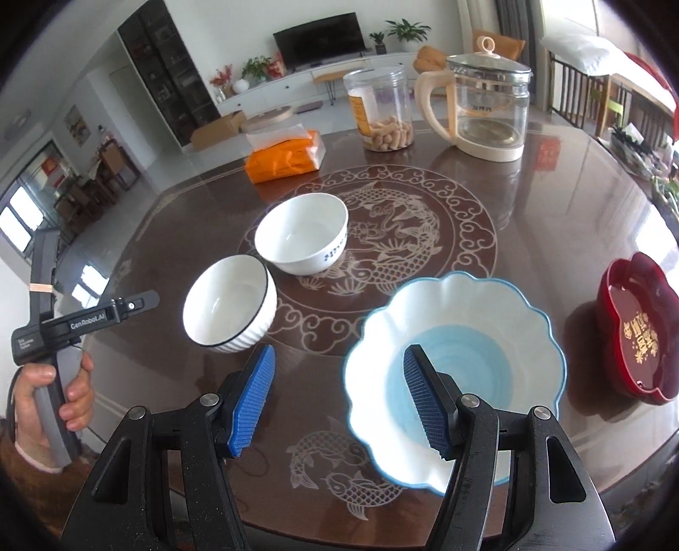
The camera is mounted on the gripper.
Input: Estimate the camera's range to the point at <330, 234>. I need it in mm. Reply in plain English.
Output: Estimated at 318mm.
Input: Estimate the camera's range to the point at <470, 429>. I need it in mm. Reply in plain English.
Output: Estimated at 60mm.
Input: Estimate the camera's range to the orange tissue pack located at <284, 159>. I need it in mm. Reply in plain English.
Output: Estimated at 452mm.
Input: Estimate the camera's range to the point at <332, 171>. I need it in mm. Reply in plain English.
Output: Estimated at 451mm.
Input: Estimate the camera's range to the point at <294, 140>. I need it in mm. Reply in plain English.
Output: Estimated at 438mm.
Input: Estimate the camera's range to the point at <152, 99>. I need it in mm. Reply in plain English.
Output: Estimated at 2120mm.
